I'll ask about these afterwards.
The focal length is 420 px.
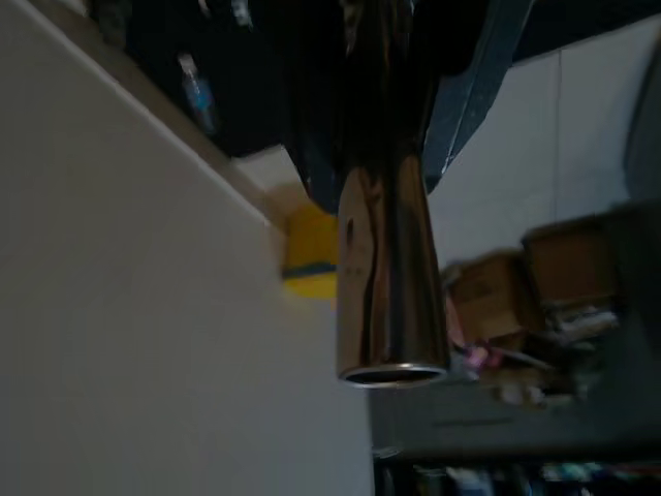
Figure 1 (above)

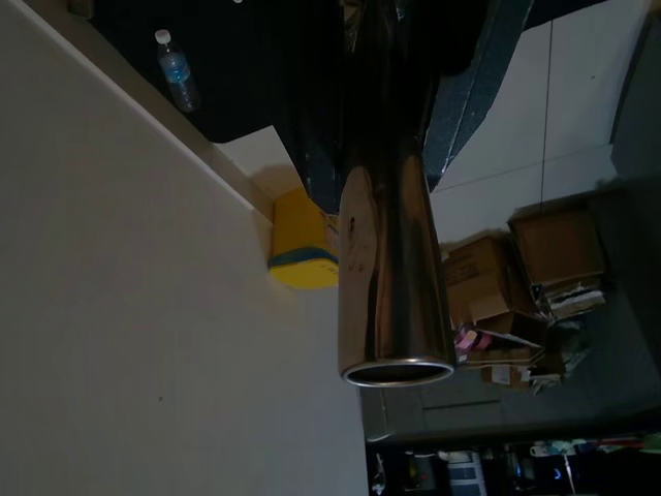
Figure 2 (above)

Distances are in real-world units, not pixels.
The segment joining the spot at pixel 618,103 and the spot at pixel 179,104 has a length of 41 in.
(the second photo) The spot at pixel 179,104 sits 36 in from the camera.
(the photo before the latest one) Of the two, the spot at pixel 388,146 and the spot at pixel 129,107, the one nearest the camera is the spot at pixel 388,146.
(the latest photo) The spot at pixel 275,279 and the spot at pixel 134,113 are 21 in apart.
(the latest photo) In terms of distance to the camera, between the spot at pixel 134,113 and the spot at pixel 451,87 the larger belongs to the spot at pixel 134,113.
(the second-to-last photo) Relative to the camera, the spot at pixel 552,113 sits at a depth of 40 in.
